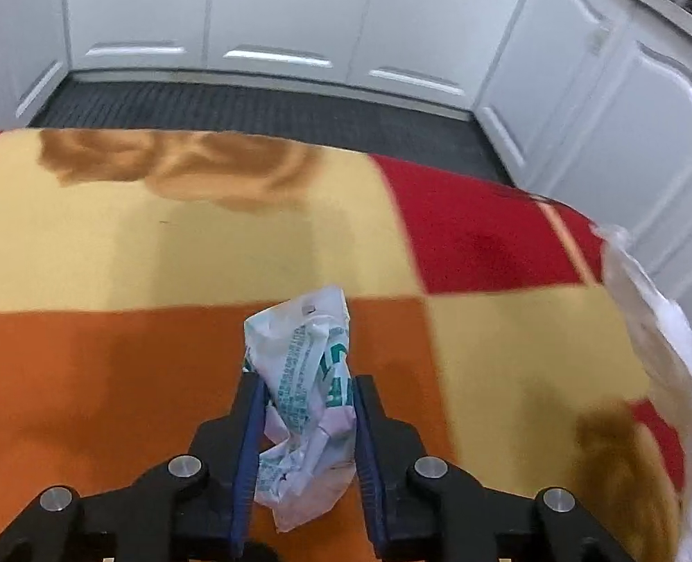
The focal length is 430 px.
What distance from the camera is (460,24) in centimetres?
114.4

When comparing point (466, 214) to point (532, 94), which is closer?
point (466, 214)

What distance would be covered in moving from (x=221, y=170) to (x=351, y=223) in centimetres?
8.0

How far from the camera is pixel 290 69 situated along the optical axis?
122.9cm

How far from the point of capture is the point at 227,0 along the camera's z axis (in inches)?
39.61

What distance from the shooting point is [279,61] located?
3.939ft

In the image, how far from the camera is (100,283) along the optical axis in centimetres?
17.0

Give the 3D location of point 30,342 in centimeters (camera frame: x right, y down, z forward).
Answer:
(-13.3, 2.6, 14.4)

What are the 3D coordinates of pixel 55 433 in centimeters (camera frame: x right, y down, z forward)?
(-10.9, 5.9, 12.7)

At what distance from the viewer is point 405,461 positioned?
0.079m

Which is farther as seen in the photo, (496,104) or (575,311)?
(496,104)

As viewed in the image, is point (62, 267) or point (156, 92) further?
point (156, 92)

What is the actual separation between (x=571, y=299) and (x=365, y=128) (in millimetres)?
1133

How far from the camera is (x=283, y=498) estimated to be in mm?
101

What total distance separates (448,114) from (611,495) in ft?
4.805

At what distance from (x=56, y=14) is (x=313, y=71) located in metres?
0.837

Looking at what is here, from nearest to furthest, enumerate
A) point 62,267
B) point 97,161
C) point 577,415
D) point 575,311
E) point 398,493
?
1. point 398,493
2. point 62,267
3. point 577,415
4. point 97,161
5. point 575,311

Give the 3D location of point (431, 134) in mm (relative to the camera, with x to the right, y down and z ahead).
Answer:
(289, -482, 1338)

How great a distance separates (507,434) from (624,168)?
0.870 meters

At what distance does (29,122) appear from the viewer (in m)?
0.864

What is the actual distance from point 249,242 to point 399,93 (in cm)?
131.9

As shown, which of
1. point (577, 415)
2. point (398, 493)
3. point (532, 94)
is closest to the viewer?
point (398, 493)

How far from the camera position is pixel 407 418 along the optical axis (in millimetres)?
171
